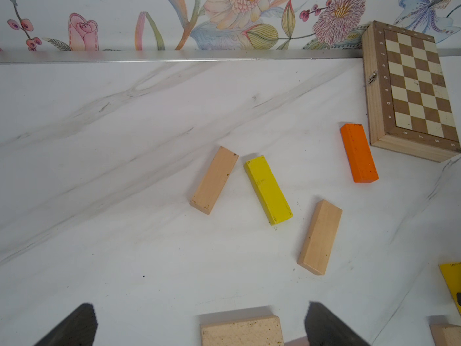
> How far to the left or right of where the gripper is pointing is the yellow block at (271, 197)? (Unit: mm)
92 mm right
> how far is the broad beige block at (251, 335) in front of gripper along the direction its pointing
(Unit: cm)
around 8.5 cm
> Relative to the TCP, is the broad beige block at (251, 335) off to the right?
yes
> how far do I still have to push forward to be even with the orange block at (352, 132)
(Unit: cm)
around 28.0 cm
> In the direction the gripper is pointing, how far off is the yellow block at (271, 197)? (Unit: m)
around 0.195 m
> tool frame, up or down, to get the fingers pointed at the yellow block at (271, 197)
down
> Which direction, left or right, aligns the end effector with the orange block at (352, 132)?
right
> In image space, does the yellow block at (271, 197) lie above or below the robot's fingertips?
above
